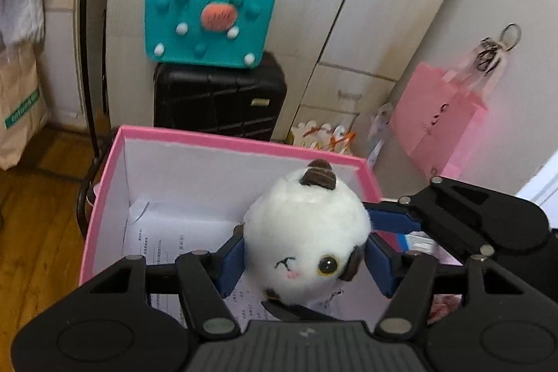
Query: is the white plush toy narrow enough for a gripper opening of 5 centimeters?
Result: No
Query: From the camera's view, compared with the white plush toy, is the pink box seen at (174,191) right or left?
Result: Left
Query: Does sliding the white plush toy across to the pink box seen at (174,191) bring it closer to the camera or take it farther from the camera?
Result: Farther
